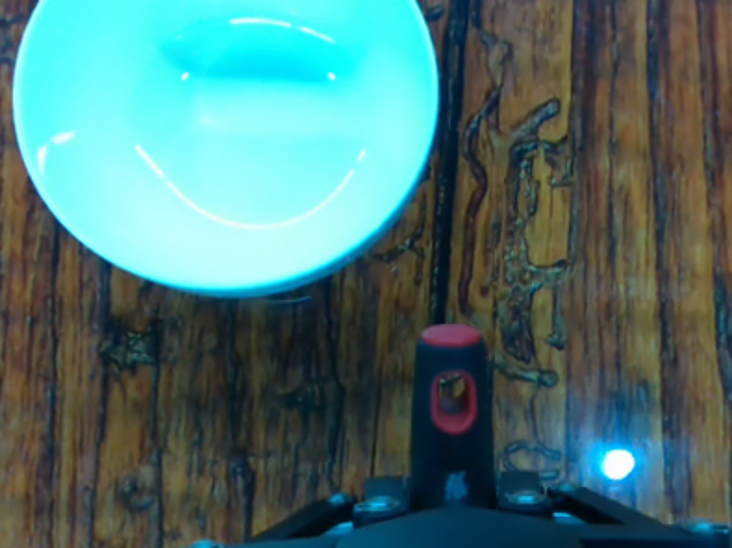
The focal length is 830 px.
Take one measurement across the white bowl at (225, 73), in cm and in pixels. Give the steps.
Physical size ≈ 15.4 cm
Edges: (13, 110), (436, 110)
Apparent size = 436 - 13 = 423 px
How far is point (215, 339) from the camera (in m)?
0.368
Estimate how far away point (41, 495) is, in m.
0.354
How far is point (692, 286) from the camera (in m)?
0.388
